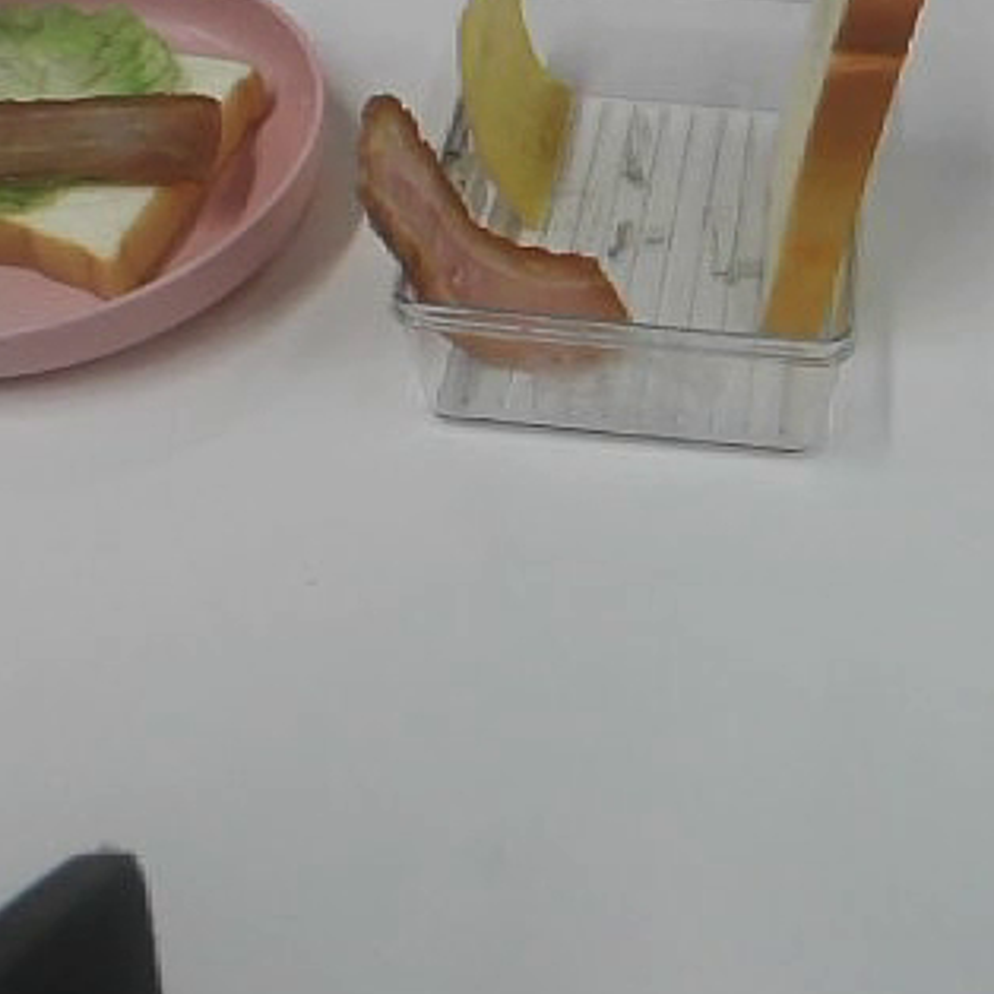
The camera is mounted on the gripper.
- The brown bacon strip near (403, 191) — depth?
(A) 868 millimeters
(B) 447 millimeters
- B
